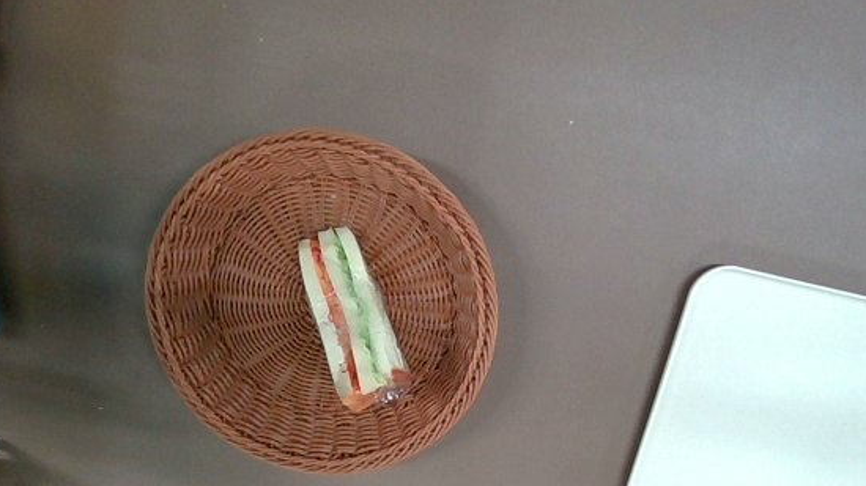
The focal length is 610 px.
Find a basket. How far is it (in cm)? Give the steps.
Position in the image: (218, 313)
Edges: (145, 301), (496, 301)
Span in the image = 496 - 145 = 351 px
Actual span ≈ 29.2 cm
Distance = focal length × actual span / span in the image = 610 × 29.2 / 351 = 50.7 cm
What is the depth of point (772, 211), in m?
0.531
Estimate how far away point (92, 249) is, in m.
0.549
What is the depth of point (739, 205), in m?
0.530
